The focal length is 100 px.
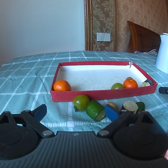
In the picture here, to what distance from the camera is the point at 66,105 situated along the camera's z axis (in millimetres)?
216

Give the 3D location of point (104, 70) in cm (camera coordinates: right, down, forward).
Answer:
(8.3, -5.5, 37.9)

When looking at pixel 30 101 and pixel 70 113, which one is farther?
pixel 30 101

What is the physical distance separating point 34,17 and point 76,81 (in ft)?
2.521

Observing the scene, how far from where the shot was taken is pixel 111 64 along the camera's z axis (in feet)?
1.272

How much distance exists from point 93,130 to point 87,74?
219 millimetres

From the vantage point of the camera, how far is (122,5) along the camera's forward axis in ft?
2.709

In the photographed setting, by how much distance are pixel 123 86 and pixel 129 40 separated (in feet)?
3.871

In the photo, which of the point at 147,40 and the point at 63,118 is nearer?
the point at 63,118

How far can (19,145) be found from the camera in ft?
0.129

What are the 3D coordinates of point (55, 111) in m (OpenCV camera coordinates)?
(-0.060, 0.060, 0.194)

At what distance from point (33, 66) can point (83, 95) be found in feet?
1.132

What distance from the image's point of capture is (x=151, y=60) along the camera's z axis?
1.986ft

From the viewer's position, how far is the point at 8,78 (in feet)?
1.055

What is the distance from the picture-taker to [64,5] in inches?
25.22

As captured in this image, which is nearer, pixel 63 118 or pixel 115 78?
pixel 63 118

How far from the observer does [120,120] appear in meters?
0.080
